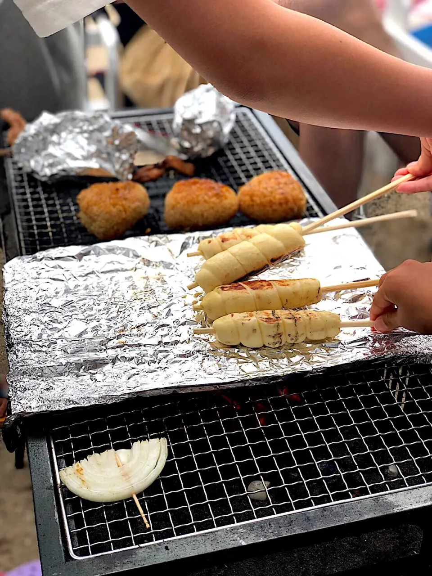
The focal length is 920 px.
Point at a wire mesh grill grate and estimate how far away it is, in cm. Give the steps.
Location: (63, 209)
Edges: (17, 219), (277, 152)
Size in pixels = sqrt((277 - 17)^2 + (219 - 152)^2) = 268 px
True size ≈ 29.1 cm
Distance = focal length * true size / size in pixels = 920 * 29.1 / 268 = 99.9 cm
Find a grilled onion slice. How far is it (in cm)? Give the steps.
Location: (116, 477)
Edges: (68, 487), (166, 456)
Size in pixels = sqrt((166 - 68)^2 + (487 - 456)^2) = 103 px
True size ≈ 7.6 cm
Distance = focal length * true size / size in pixels = 920 * 7.6 / 103 = 67.9 cm
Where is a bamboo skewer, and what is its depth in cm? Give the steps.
Location: (348, 225)
Edges: (186, 254), (417, 213)
Size in pixels = sqrt((417 - 186)^2 + (254 - 213)^2) = 235 px
True size ≈ 22.0 cm
Distance = focal length * true size / size in pixels = 920 * 22.0 / 235 = 86.1 cm
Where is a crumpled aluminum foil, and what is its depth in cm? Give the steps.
Location: (76, 146)
Edges: (14, 146), (137, 144)
Size in pixels = sqrt((137 - 14)^2 + (146 - 144)^2) = 123 px
True size ≈ 13.6 cm
Distance = focal length * true size / size in pixels = 920 * 13.6 / 123 = 101.7 cm
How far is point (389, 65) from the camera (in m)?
0.634
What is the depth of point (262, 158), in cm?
104.9
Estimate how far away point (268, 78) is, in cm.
62.5
